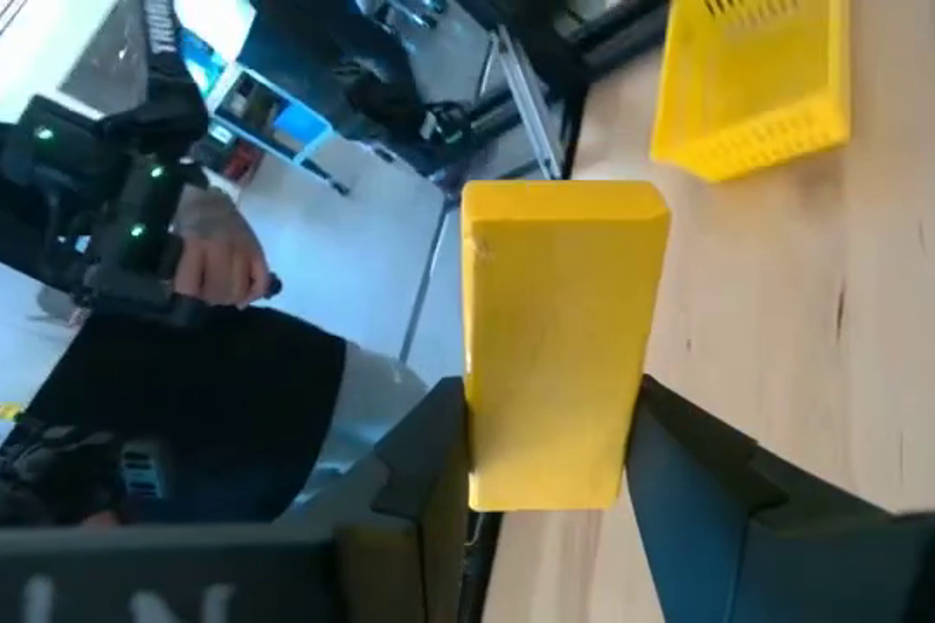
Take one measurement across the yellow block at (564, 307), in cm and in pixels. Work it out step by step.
Real span: about 6.0 cm
Edges: (564, 182), (564, 509)
Span in the image = 509 - 182 = 327 px
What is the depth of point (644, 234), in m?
0.081
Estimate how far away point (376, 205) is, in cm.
292.1
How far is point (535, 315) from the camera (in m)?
0.087
